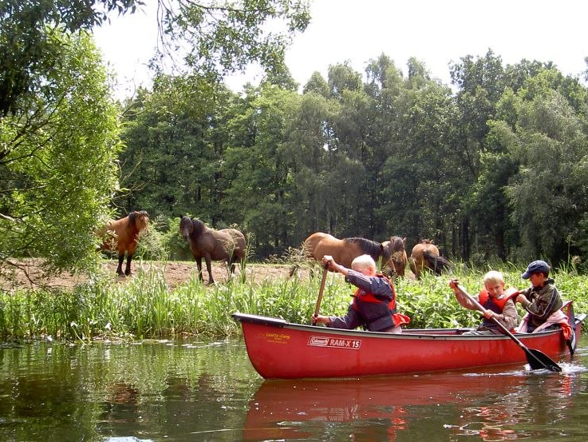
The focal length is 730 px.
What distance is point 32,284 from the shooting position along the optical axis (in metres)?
11.4

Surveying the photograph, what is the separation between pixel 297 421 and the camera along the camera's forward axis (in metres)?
6.19

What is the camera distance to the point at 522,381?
8.52 meters

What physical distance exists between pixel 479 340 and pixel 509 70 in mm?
41434

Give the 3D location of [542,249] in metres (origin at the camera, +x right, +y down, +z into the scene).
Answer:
(12.21, 1.41, 35.67)

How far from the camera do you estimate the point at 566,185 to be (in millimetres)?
35202

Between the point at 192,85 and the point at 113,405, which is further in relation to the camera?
the point at 192,85

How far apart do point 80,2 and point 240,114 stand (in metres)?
41.8

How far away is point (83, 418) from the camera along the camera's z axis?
6.22 meters

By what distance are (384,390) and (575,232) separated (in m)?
30.7

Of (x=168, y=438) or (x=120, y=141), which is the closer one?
(x=168, y=438)

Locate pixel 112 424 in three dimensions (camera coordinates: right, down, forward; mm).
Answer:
(-1471, 1653, 5981)

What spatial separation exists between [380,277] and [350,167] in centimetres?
3740

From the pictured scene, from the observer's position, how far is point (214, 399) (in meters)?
7.19

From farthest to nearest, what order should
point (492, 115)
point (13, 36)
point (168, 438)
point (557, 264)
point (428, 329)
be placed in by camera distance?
point (492, 115)
point (557, 264)
point (428, 329)
point (13, 36)
point (168, 438)

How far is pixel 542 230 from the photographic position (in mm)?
34985

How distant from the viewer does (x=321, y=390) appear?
776 cm

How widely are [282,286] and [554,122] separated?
27.4m

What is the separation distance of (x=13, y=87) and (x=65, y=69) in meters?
3.49

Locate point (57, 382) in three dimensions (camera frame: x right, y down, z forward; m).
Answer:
(-2.56, 1.75, 8.00)

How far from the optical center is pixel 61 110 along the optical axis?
10960 mm

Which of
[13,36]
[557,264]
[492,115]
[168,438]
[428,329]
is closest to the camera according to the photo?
[168,438]
